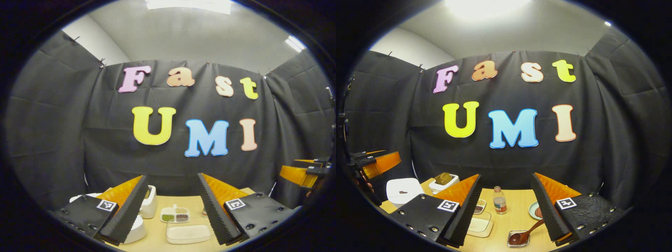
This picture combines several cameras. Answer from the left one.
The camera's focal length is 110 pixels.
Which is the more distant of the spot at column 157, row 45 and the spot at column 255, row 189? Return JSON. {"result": "spot at column 157, row 45"}
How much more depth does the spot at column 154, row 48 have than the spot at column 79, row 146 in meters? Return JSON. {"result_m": 1.106}
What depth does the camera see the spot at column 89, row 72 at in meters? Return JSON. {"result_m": 0.774}
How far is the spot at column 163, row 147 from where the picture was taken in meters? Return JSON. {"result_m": 0.799}
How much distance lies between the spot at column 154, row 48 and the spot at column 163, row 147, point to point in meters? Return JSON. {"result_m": 2.270}
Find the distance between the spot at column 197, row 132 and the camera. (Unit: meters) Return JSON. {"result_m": 0.788}
